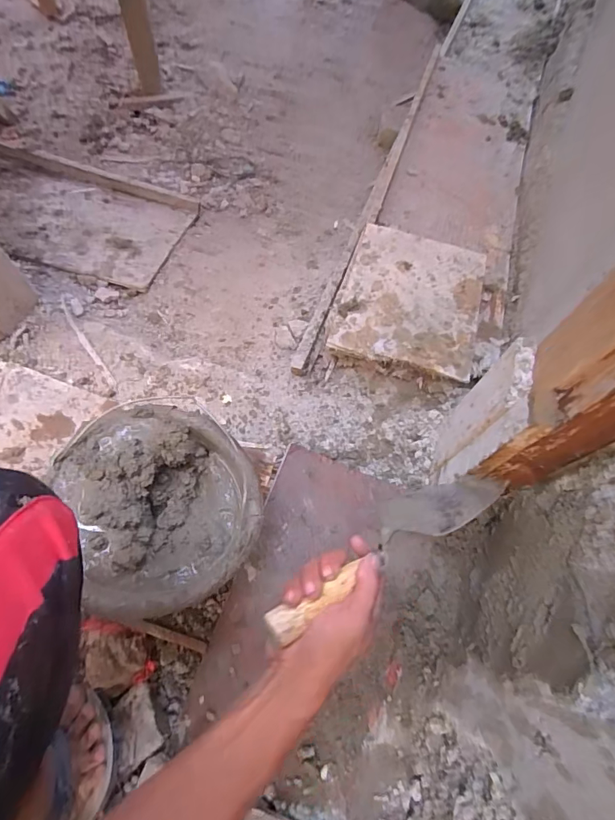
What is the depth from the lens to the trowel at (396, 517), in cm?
45.0
